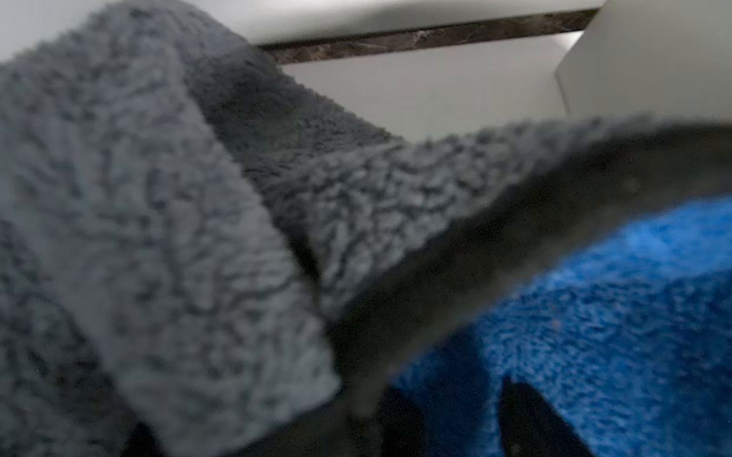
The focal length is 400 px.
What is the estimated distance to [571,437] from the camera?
71 millimetres

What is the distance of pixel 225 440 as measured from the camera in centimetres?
5.4

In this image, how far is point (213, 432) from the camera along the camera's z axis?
0.054 metres

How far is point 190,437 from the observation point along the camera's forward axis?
54 millimetres

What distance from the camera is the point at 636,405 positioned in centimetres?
9.8

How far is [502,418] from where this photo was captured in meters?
0.088

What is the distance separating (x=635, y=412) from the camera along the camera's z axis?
0.098 metres

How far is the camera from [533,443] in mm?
76

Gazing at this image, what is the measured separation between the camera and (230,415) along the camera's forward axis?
5.4cm
